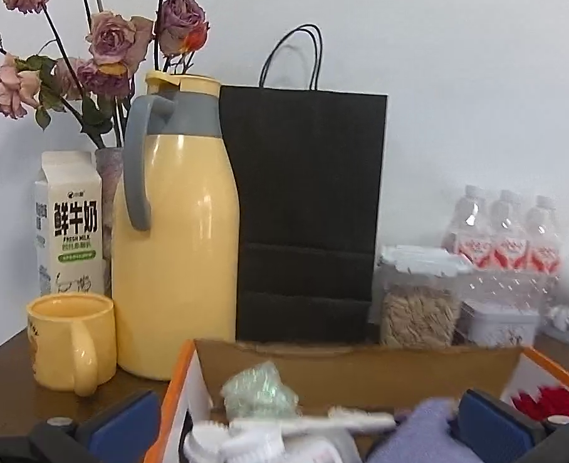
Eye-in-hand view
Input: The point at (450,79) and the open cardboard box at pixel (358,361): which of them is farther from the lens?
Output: the point at (450,79)
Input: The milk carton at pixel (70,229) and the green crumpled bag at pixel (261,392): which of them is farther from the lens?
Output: the milk carton
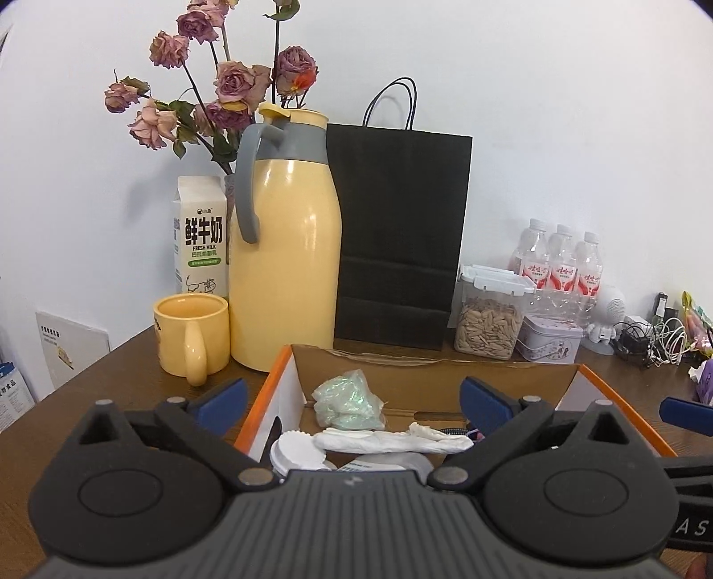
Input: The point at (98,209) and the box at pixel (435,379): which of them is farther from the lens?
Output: the point at (98,209)
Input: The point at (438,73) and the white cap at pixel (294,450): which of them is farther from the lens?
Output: the point at (438,73)
